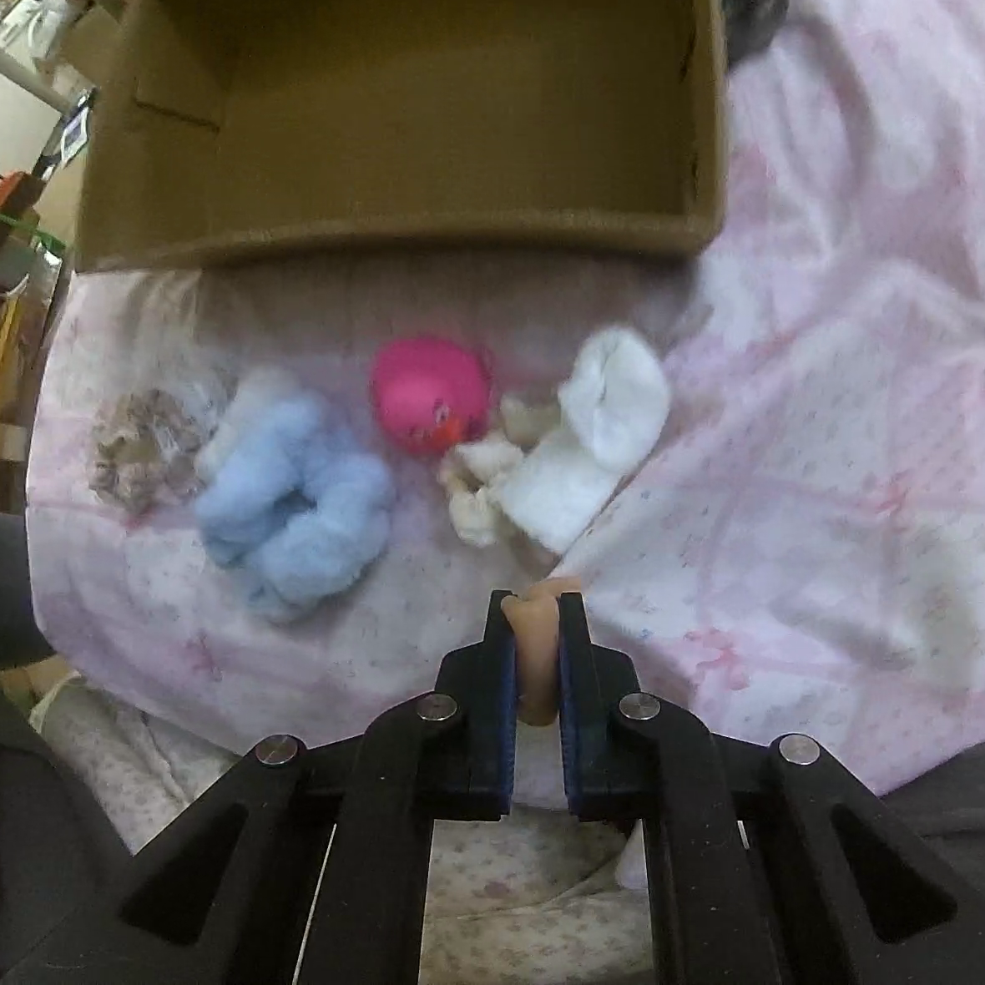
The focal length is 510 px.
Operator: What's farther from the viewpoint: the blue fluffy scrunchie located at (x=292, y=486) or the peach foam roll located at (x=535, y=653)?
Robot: The blue fluffy scrunchie.
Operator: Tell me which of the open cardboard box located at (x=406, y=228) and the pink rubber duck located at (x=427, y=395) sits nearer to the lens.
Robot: The open cardboard box.
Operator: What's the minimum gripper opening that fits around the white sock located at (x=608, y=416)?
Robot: ~4.0 cm.
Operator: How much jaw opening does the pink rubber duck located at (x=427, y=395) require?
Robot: ~5.1 cm.
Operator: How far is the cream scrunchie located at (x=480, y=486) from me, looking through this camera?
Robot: ~21.2 cm.
